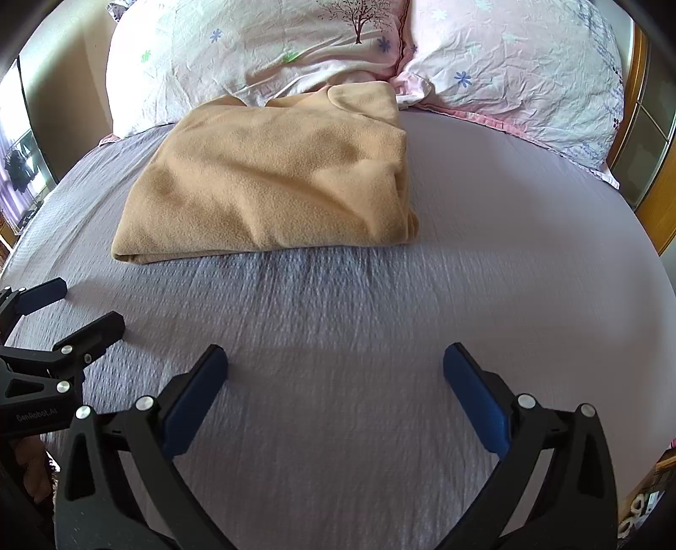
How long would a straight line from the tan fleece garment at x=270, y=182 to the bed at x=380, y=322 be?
0.09 m
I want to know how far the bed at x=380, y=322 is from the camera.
0.12 m
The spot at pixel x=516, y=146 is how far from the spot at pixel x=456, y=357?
0.35 m
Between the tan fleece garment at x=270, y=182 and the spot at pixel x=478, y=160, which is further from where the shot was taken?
the spot at pixel x=478, y=160
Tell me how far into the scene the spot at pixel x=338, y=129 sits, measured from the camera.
0.14 m
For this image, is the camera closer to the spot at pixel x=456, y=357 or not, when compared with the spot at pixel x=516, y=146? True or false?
true
